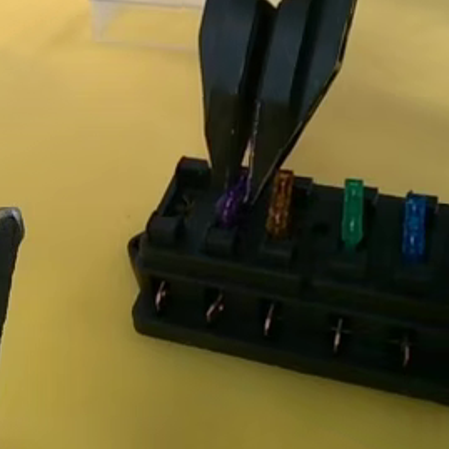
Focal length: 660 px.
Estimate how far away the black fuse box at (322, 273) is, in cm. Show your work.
Actual size ≈ 4.8 cm
Edge pixels: (300, 369), (342, 190)
Size in pixels = √((342 - 300)² + (369 - 190)²) = 184 px
Distance from the camera = focal length × actual size / size in pixels = 660 × 4.8 / 184 = 17.2 cm
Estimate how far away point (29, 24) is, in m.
0.33
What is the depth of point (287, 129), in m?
0.17
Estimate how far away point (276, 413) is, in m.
0.16
